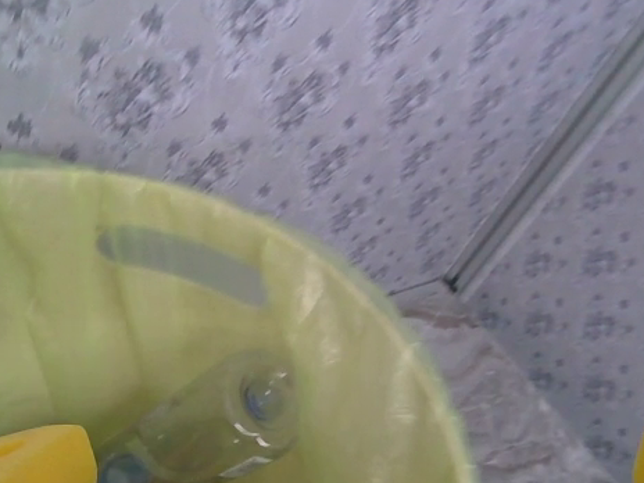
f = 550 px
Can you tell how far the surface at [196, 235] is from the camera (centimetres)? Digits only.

28.0

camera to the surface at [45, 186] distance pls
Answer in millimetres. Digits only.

239

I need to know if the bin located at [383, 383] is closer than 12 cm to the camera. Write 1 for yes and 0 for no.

0

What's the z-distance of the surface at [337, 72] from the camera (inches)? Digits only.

15.2

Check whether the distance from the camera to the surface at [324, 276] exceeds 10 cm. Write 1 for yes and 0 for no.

1

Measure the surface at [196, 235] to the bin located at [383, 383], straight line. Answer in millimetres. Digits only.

119

